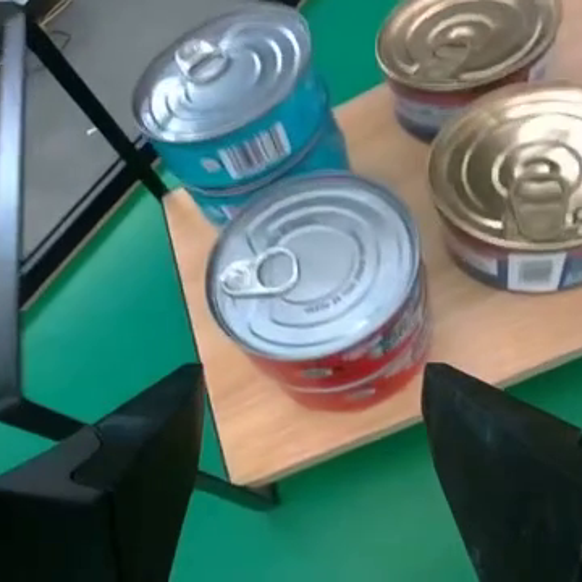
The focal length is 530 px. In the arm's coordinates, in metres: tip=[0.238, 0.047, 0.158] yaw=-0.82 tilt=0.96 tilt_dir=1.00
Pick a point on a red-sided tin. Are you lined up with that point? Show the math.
Red-sided tin: at (322, 291)
Spot straight below the gripper: (392, 520)
Gap right in the image ≈ -0.005 m
Gap up in the image ≈ 0.064 m
Image right, in the arm's axes = (cos(yaw), sin(yaw)) = (cos(-0.82), sin(-0.82)) = (0.682, -0.731)
Image up, in the arm's axes = (-sin(yaw), cos(yaw)) = (0.731, 0.682)
Move = gap right * image right + gap up * image up = -0.005 * (0.682, -0.731) + 0.064 * (0.731, 0.682) = (0.043, 0.047) m
Goal = tip + move = (0.238, 0.047) + (0.043, 0.047) = (0.281, 0.094) m
Distance to move = sqrt(0.043^2 + 0.047^2) = 0.064 m
Lined up (within 0.02 m)? 0.064 >= 0.02, so no
